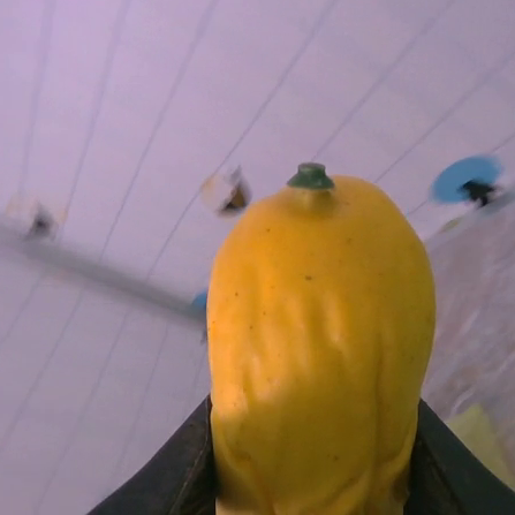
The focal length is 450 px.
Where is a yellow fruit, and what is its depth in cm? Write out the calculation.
Location: (319, 308)
Opposite edges: (209, 339), (432, 339)
Size in the image = 432 - 209 = 223 px
True size ≈ 3.2 cm
Depth = focal length * true size / size in the image = 450 * 3.2 / 223 = 6.5 cm
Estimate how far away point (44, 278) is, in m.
0.801
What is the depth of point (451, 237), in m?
0.567
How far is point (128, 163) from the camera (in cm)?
61.5
